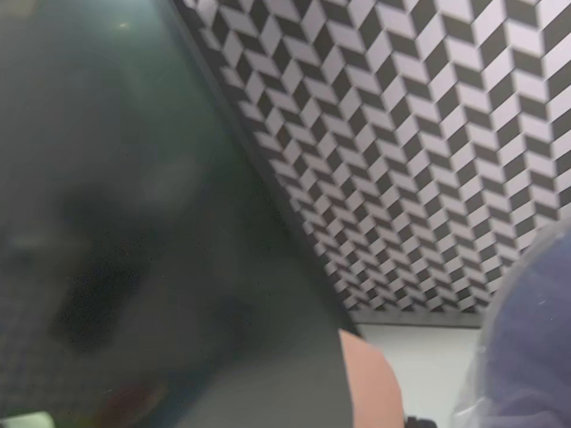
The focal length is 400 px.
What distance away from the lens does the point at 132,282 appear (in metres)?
0.252

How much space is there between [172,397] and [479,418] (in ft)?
0.720

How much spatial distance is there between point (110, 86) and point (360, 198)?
33.7cm

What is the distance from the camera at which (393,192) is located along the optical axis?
1.451ft

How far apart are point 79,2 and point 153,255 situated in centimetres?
11.8

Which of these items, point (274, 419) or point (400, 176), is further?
point (400, 176)

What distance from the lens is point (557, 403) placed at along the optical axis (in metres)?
0.215

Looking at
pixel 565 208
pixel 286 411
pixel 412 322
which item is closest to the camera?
pixel 286 411

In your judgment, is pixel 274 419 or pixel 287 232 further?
pixel 274 419

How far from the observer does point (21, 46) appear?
0.175m

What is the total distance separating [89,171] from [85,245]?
54mm

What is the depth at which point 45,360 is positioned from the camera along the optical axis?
1.139 ft

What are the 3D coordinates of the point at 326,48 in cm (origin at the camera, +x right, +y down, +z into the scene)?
(4.1, -14.2, 36.0)

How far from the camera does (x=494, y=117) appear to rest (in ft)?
1.082

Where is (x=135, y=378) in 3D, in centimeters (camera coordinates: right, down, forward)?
(-10.3, 11.1, 31.6)

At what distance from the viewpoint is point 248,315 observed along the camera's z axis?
0.762ft

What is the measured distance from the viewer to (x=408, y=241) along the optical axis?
1.592 feet
